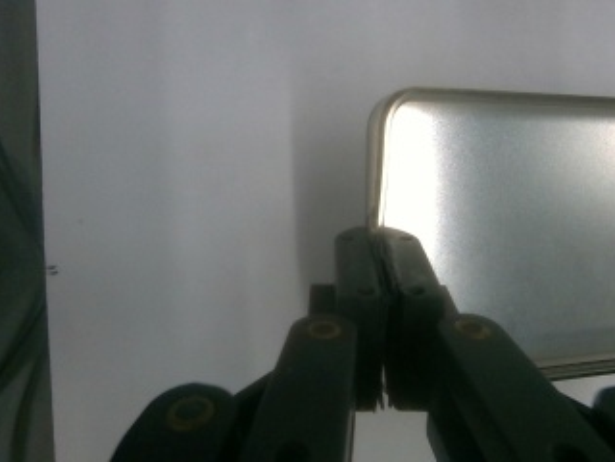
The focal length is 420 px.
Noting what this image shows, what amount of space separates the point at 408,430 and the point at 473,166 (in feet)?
0.31

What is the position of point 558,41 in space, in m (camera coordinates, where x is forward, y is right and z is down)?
(0.151, 0.095, -0.071)

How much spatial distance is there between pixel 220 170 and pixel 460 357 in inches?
3.76

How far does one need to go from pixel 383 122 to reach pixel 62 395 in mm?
123

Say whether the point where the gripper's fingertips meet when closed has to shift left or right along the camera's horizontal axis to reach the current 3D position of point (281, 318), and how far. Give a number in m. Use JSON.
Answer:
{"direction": "left", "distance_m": 0.025}

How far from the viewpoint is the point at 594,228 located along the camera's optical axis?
11.6 centimetres

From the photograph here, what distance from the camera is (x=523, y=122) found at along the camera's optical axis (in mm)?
108

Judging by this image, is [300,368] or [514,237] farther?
[514,237]

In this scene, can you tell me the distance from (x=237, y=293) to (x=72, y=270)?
49 millimetres

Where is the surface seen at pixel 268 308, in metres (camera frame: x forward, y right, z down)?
(0.138, -0.013, 0.026)

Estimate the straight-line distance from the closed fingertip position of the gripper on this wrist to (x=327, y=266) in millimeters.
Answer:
29

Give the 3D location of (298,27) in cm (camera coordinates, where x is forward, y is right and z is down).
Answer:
(13.6, -0.3, -6.6)

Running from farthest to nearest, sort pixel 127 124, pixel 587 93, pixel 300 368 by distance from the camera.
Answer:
pixel 587 93, pixel 127 124, pixel 300 368

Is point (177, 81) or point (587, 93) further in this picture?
point (587, 93)

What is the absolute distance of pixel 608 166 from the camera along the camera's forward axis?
0.366 feet

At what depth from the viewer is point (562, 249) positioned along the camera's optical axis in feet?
0.38

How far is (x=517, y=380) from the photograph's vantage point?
5.8cm

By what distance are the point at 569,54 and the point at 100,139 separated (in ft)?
0.55

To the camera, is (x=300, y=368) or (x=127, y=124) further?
(x=127, y=124)

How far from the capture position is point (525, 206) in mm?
111

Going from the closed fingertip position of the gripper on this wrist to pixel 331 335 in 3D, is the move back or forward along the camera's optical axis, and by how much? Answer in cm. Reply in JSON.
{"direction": "back", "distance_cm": 4.2}

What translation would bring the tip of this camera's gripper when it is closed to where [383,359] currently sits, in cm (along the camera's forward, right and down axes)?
(-3.4, -0.2, 1.5)

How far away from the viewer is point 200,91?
13.3cm

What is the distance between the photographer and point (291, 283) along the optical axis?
138mm

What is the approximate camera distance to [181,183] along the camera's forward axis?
0.13 m

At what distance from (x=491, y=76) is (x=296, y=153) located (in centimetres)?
7.7

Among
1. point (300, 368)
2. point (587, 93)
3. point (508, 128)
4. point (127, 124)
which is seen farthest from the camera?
point (587, 93)
